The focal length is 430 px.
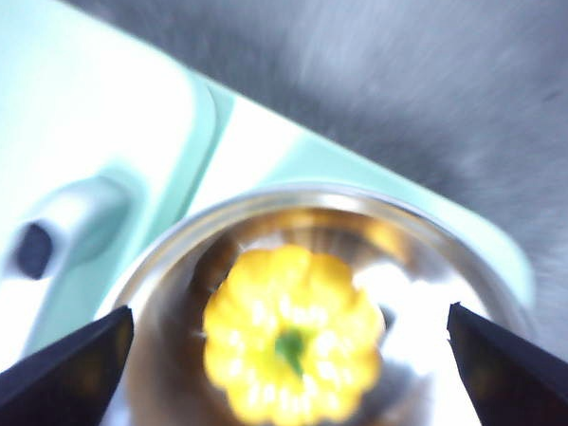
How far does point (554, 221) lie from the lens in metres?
0.262

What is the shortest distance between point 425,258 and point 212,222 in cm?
7.6

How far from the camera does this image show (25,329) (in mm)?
165

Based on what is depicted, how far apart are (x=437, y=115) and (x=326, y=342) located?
6.39 inches

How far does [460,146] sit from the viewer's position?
261 mm

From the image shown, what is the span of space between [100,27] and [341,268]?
0.462 ft

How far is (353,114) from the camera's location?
26.4cm

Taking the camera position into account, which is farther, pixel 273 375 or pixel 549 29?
pixel 549 29

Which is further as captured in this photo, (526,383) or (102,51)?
(102,51)

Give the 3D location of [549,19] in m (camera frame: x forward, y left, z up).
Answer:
(0.248, -0.155, 0.113)

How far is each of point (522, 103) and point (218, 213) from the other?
211 mm

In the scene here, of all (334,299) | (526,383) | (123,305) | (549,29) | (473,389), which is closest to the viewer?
(526,383)

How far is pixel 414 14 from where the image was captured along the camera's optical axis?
255 millimetres

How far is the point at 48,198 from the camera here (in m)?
0.161

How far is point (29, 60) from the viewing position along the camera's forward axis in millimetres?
186

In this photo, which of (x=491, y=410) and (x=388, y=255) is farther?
(x=388, y=255)

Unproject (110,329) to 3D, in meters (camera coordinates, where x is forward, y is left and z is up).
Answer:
(0.109, 0.044, -0.030)

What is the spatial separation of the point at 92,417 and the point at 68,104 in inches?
5.23

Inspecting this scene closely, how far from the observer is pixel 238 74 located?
0.267 m

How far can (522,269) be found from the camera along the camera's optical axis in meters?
0.215

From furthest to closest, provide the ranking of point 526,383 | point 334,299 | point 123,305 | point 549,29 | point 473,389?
point 549,29 > point 334,299 > point 123,305 > point 473,389 > point 526,383

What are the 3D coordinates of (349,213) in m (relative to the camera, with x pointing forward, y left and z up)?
(0.158, -0.024, 0.000)

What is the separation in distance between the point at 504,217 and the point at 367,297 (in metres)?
0.137
